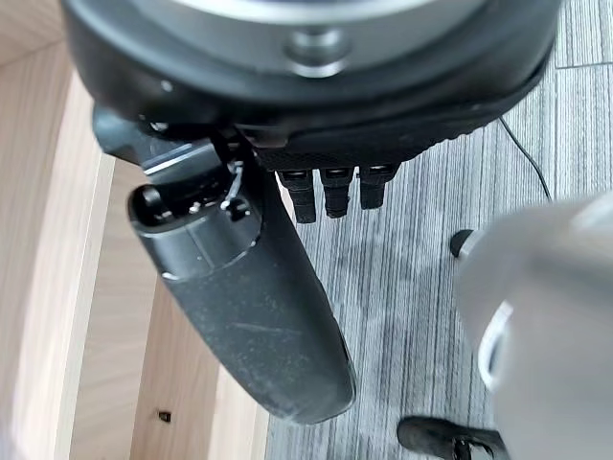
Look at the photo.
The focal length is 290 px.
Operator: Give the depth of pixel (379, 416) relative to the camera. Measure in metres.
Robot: Approximately 0.573 m.
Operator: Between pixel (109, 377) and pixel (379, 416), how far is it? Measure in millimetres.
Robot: Approximately 549 mm.
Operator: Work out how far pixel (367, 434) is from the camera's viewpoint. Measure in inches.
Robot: Approximately 22.7 in.
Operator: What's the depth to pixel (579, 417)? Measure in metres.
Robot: Approximately 0.138 m.
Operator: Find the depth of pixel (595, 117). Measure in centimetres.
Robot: Approximately 51.7 cm.
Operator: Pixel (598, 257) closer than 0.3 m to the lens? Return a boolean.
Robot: True
